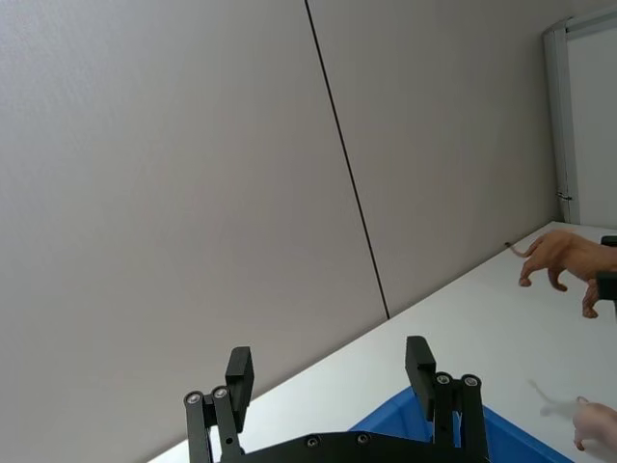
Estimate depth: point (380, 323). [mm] 606 mm
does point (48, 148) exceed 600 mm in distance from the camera no
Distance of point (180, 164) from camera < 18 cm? no
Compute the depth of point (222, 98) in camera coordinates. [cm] 45.1 cm
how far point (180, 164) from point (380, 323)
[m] 0.384 m
